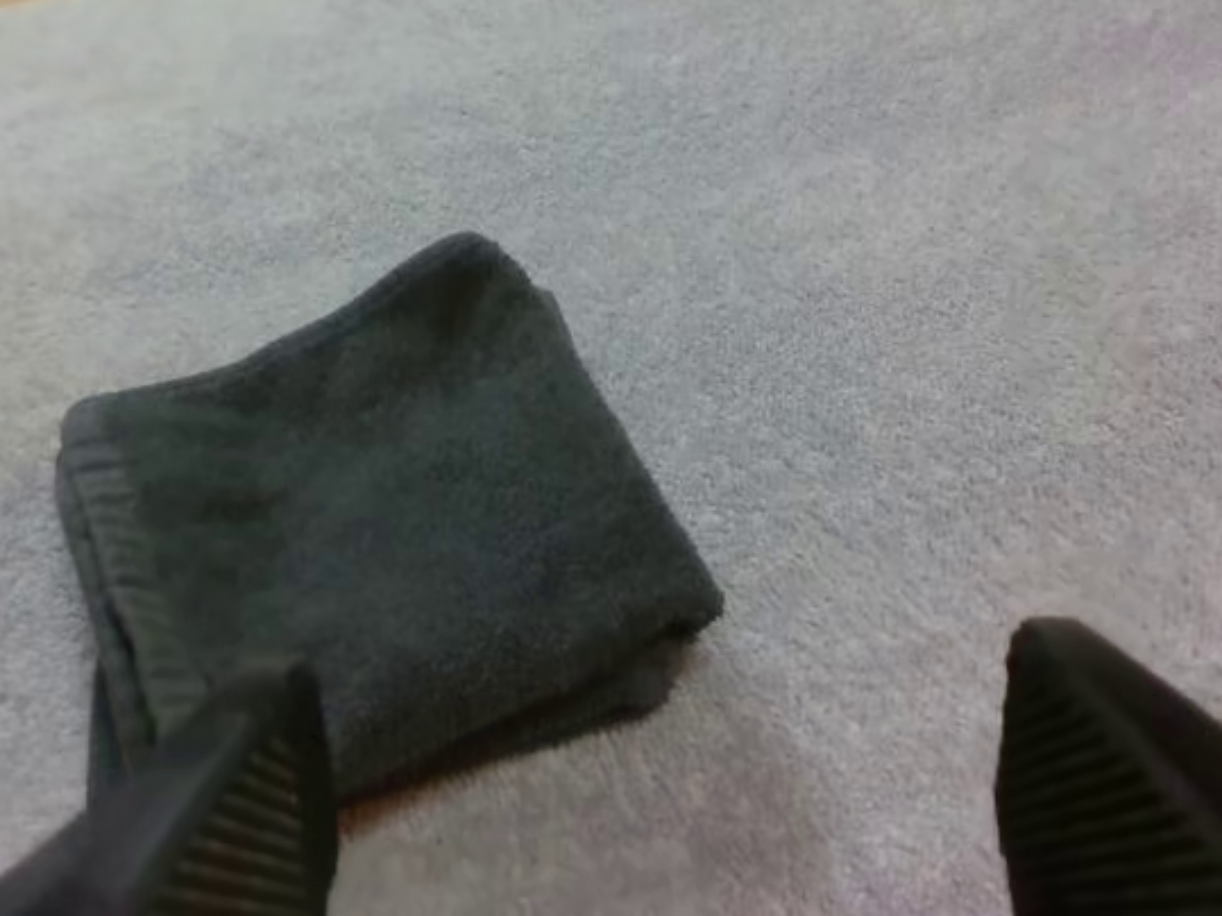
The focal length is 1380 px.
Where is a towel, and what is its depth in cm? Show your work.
Pixel: (402, 497)
Edge pixels: (99, 674), (627, 438)
Apparent span = sqrt((627 - 99)**2 + (674 - 438)**2) = 578 px
Physical span ~ 14.1 cm
Depth = focal length * physical span / apparent span = 1380 * 14.1 / 578 = 33.7 cm
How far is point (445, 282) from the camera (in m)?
0.391
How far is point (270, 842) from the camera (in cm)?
9.4
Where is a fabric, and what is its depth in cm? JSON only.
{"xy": [880, 139], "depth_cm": 47.0}
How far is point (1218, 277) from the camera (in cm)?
41.2
